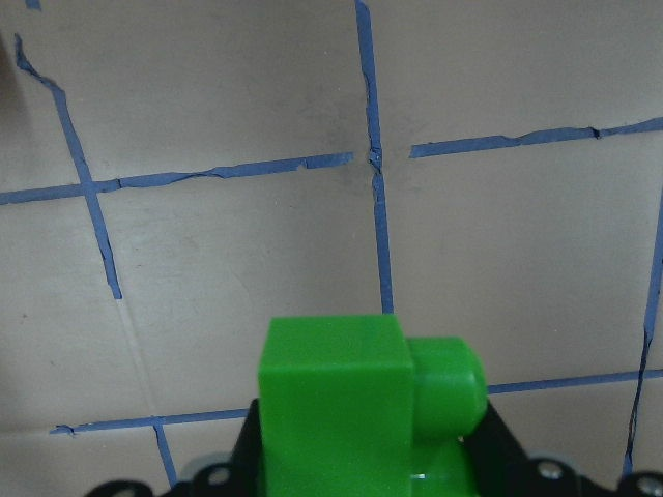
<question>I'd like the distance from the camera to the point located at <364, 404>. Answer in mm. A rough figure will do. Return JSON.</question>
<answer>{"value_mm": 115}</answer>
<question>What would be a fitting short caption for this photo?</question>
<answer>Green shapes above a blue-taped surface</answer>
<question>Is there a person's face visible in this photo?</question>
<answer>No</answer>
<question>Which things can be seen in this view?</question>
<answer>Green blocky and rounded shapes, blue tape strips, dark gripper parts, pale surface</answer>
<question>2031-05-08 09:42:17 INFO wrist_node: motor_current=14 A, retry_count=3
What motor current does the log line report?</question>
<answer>The log line reports a motor current of 14 A.</answer>
